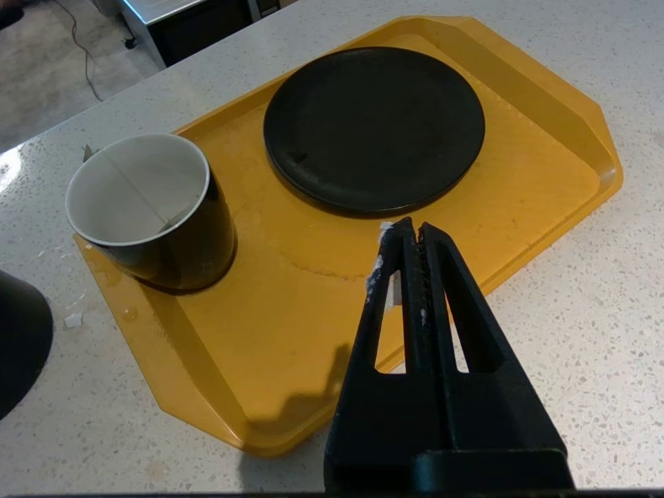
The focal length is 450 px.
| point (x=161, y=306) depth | 34.1 cm. |
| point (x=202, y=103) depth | 47.1 cm. |
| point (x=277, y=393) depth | 31.9 cm. |
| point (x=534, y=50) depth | 47.2 cm. |
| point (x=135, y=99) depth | 48.1 cm. |
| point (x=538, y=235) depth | 35.8 cm. |
